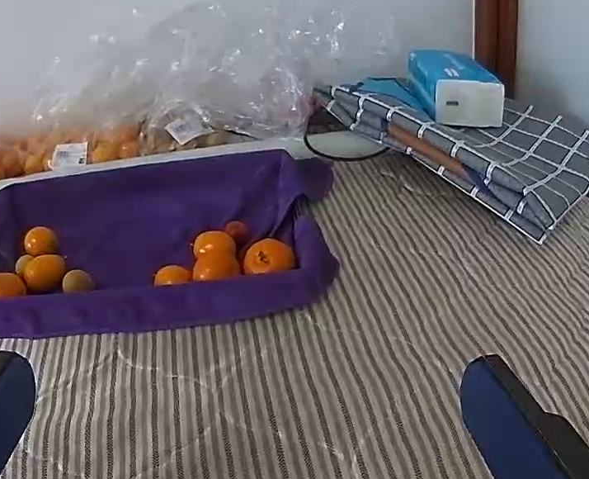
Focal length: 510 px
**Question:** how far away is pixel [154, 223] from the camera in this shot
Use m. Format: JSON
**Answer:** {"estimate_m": 0.504}

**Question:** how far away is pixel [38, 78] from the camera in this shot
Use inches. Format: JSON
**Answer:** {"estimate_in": 24.6}

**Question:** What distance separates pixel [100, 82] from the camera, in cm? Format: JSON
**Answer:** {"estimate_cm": 62.6}

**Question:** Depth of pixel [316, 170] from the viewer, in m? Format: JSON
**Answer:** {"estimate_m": 0.538}

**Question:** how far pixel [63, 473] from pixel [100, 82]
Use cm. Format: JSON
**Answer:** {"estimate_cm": 51.3}

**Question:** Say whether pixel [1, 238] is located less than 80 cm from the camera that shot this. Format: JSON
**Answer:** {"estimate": true}

